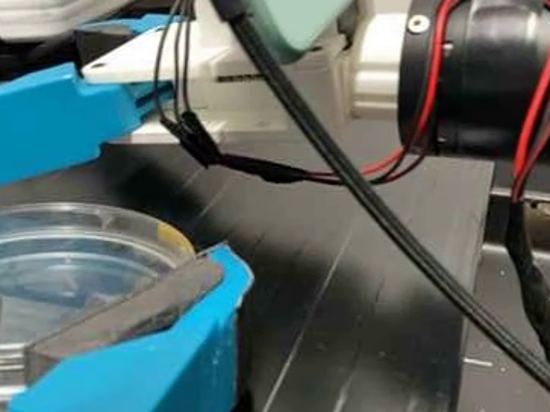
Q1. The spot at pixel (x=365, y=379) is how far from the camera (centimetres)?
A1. 19.3 centimetres.

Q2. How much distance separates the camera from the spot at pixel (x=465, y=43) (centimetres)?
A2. 19.1 centimetres.

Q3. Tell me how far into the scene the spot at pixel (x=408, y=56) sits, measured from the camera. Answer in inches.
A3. 7.8 inches.

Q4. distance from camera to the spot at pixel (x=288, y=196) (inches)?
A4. 11.6 inches.

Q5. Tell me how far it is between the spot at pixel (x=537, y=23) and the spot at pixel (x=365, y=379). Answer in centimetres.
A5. 10.6 centimetres.

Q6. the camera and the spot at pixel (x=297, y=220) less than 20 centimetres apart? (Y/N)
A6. N.

